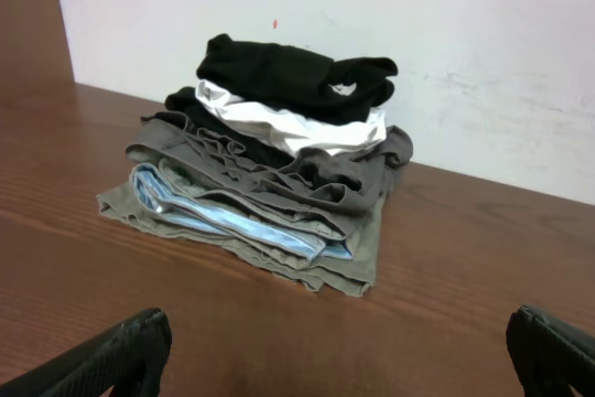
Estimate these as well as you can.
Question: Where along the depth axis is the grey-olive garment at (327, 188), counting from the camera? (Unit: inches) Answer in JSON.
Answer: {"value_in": 12.7}

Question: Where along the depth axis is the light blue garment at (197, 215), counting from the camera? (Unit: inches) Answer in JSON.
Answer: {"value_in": 12.9}

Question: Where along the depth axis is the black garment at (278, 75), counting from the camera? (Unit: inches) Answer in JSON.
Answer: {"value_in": 15.3}

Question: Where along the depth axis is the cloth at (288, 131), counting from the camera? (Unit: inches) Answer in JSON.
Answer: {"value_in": 14.3}

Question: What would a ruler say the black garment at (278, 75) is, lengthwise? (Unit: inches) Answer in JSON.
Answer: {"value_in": 9.0}

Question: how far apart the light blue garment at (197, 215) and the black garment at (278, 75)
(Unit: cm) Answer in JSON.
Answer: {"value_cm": 17.3}

